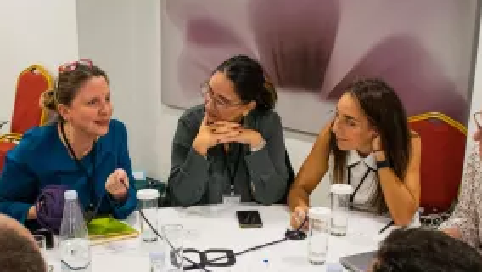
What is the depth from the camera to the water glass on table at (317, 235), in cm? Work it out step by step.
Opposite edges: (319, 207), (317, 265)
Physical size across the view ≈ 18.9 cm
Size in pixels = √((319 − 317)² + (265 − 207)²) = 58 px
Focal length ≈ 690 px
Depth = focal length × physical size ÷ size in pixels = 690 × 18.9 ÷ 58 = 224.8 cm
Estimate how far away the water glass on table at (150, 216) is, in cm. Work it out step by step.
Opposite edges: (147, 188), (147, 242)
Physical size across the view ≈ 19.6 cm
Size in pixels = 242 − 188 = 54 px
Depth = focal length × physical size ÷ size in pixels = 690 × 19.6 ÷ 54 = 250.4 cm
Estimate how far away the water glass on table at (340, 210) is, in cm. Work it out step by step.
Opposite edges: (341, 183), (341, 236)
Physical size across the view ≈ 19.0 cm
Size in pixels = 236 − 183 = 53 px
Depth = focal length × physical size ÷ size in pixels = 690 × 19.0 ÷ 53 = 247.4 cm
